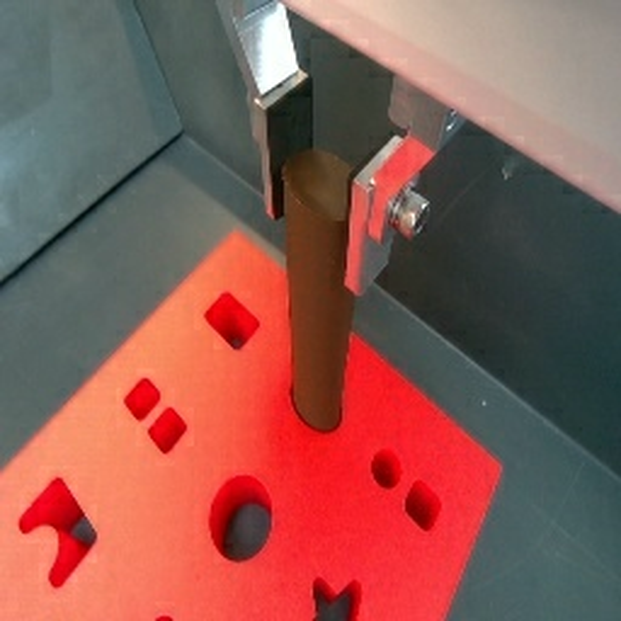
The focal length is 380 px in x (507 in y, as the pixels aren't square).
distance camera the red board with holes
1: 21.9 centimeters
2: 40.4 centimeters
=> 1
